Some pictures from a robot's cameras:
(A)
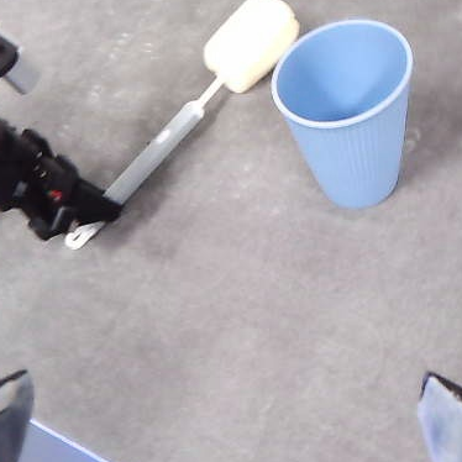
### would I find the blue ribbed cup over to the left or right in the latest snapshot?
right

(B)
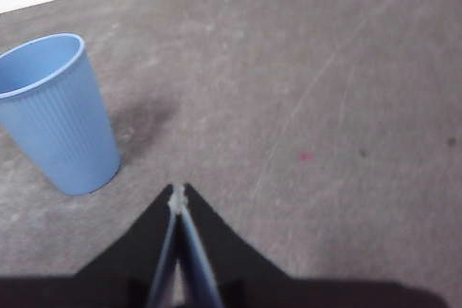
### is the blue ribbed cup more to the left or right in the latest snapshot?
left

